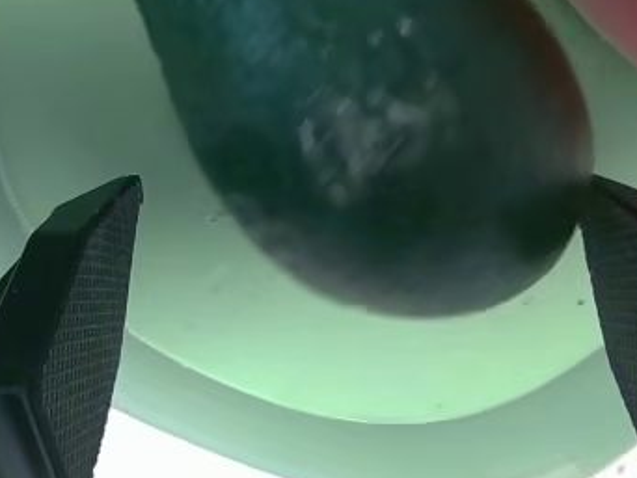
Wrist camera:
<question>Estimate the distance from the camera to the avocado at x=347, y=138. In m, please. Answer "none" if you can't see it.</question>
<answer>around 0.108 metres</answer>
